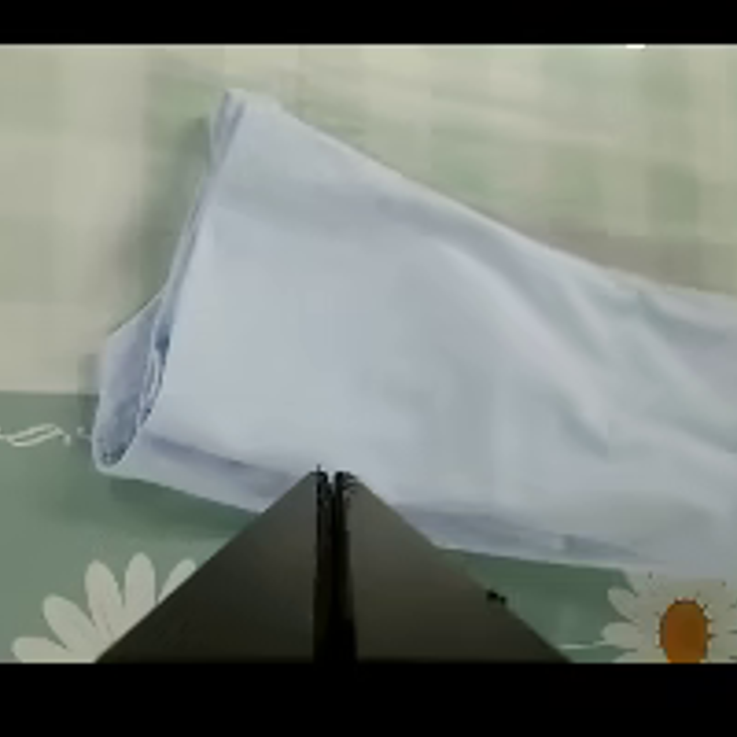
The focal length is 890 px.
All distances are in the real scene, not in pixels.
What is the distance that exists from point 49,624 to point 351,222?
232 mm

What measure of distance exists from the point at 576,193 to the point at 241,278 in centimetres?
21.7

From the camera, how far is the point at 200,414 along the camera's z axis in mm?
403

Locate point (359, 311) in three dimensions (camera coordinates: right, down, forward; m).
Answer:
(-0.005, -0.028, 0.441)

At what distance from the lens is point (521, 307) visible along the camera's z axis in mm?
471

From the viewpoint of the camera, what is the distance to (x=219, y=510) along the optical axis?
1.337 ft

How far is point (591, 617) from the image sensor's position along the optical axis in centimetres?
48.8

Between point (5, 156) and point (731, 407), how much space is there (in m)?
0.42

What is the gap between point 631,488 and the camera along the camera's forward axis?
493 mm

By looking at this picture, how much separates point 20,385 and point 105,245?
0.07 m

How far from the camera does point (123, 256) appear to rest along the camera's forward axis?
403 mm

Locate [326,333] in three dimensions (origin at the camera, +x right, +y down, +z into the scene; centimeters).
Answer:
(-2.1, -1.7, 43.4)

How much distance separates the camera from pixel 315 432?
42.4cm

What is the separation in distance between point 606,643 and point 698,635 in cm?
6.6

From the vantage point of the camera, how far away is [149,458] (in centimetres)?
39.5

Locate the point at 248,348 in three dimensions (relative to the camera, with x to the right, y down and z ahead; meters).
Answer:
(-0.057, -0.010, 0.418)

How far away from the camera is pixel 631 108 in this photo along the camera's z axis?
54.9 cm

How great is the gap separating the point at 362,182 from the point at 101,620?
0.24 meters
